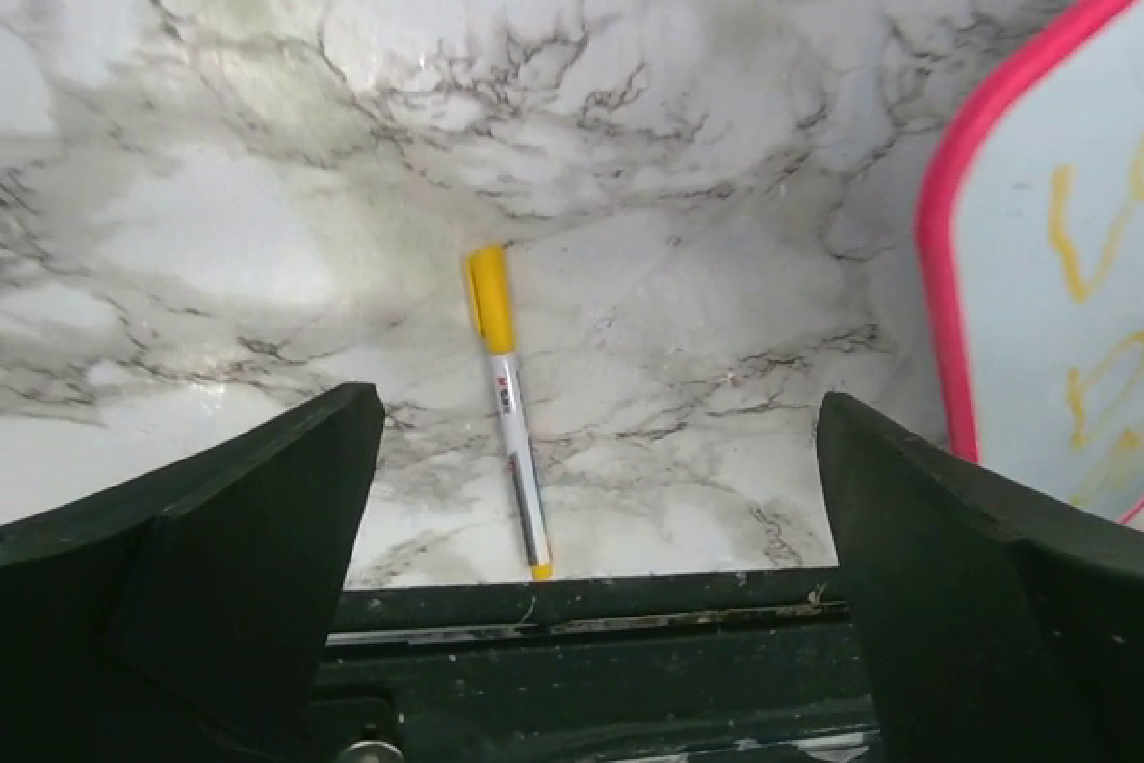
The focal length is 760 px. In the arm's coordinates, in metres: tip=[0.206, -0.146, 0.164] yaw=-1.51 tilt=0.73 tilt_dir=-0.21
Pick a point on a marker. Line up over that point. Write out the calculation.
Marker: pixel (486, 264)
Spot straight below the gripper: (512, 297)
Error right in the picture ≈ -0.010 m
Error up in the picture ≈ 0.014 m
Picture right, in the arm's axes = (cos(yaw), sin(yaw)) = (cos(-1.51), sin(-1.51)) = (0.061, -0.998)
Picture up, in the arm's axes = (-sin(yaw), cos(yaw)) = (0.998, 0.061)
Move = error right × picture right + error up × picture up = -0.010 × (0.061, -0.998) + 0.014 × (0.998, 0.061) = (0.013, 0.011) m
Goal = tip + move = (0.206, -0.146) + (0.013, 0.011) = (0.219, -0.135) m
Length of the move = √(0.013² + 0.011²) = 0.017 m
Lined up before moving (within 0.02 m)? 0.017 < 0.02, so yes
